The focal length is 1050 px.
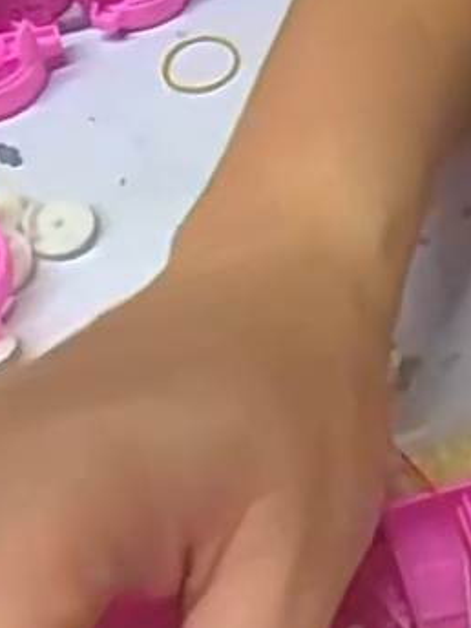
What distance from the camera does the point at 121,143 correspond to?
1.250 ft

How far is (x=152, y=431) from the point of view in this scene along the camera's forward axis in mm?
160

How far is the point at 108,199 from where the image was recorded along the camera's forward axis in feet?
1.208

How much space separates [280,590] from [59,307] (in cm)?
19.4

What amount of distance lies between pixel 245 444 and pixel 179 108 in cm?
24.5

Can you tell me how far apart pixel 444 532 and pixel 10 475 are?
133mm

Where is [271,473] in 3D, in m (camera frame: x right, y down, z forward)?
(0.006, 0.024, 0.168)

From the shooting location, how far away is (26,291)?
1.145ft

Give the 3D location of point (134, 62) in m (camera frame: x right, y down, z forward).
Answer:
(-0.040, -0.099, 0.409)

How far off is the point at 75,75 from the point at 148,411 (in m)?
0.270

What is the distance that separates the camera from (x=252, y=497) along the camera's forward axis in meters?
0.166

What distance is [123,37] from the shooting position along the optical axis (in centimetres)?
41.3

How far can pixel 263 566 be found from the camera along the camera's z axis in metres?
0.167

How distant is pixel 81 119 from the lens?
39.1 cm

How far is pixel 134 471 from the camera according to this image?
0.156 m

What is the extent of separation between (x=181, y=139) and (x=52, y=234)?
6.4 centimetres

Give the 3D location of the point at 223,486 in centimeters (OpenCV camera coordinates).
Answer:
(-0.2, 2.6, 16.4)

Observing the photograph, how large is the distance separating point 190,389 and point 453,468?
107 millimetres
